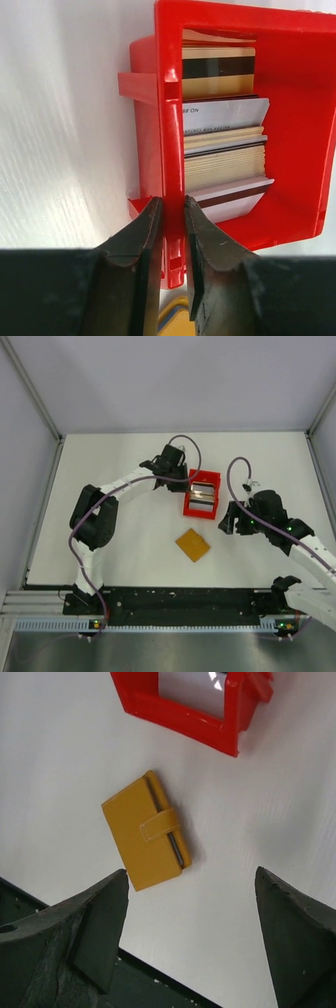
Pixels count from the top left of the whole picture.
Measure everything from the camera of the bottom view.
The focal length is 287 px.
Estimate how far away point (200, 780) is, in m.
0.27
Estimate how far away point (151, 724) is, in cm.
28.8
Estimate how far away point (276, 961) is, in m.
0.11
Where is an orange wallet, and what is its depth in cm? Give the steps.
Position in the image: (138, 836)
Endpoints: (128, 785), (166, 880)
Span in the image = √((166 − 128)² + (880 − 785)²) = 102 px
True span ≈ 10.2 cm
Depth = focal length × true span ÷ span in the image = 287 × 10.2 ÷ 102 = 28.7 cm
